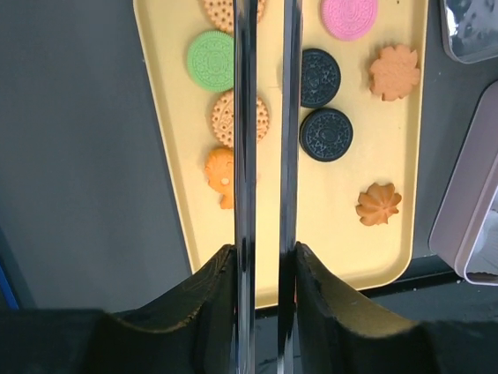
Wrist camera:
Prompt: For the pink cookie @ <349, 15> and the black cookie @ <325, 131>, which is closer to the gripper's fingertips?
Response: black cookie

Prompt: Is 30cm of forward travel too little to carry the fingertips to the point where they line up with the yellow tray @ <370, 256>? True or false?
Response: False.

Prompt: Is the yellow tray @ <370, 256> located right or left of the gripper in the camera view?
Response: right

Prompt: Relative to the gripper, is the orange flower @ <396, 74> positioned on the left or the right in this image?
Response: right

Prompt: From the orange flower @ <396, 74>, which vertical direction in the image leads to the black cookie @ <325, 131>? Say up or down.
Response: down

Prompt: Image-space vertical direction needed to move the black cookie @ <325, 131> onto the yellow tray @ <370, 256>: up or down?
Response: down

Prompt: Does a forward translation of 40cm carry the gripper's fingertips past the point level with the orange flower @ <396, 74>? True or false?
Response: True.

